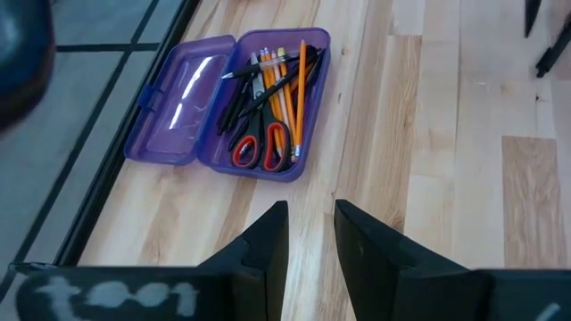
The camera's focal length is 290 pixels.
[request] If an object at the centre and the purple supply box at (173, 137) were listed from left to right, would the purple supply box at (173, 137) be listed before or after the centre object?
A) before
B) after
[reply] A
[request] If you faced the camera, which of your ears, right or left, would be farther from the lid?
A) right
B) left
[reply] B
